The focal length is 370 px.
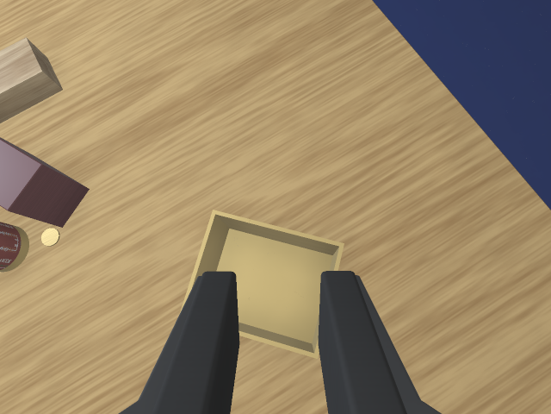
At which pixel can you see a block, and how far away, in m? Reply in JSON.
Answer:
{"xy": [36, 187], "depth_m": 0.417}

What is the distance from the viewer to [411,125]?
19.40 inches

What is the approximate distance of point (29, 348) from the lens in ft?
1.493

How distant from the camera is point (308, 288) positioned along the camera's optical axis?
44.7 cm

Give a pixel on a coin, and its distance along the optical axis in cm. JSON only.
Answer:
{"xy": [50, 236], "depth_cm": 48.6}

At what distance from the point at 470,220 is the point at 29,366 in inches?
22.31

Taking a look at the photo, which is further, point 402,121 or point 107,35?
point 107,35

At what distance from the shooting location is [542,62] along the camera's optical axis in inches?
47.76

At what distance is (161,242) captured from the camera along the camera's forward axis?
1.563ft

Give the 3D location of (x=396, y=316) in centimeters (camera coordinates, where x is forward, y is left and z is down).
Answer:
(43.6, -14.2, 12.9)

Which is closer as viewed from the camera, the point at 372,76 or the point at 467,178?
the point at 467,178

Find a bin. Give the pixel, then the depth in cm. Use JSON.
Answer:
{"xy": [270, 278], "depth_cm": 45.3}

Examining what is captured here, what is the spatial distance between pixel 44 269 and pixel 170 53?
34.3 centimetres

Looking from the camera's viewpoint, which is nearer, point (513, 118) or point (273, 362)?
point (273, 362)

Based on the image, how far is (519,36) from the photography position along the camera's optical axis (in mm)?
1241

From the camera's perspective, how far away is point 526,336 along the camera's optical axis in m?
0.422

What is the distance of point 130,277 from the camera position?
46.8cm

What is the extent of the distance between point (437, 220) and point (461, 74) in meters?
0.976

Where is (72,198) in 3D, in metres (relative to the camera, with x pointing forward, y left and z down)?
(0.479, 0.262, -0.011)

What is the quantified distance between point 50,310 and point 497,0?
1.572 metres
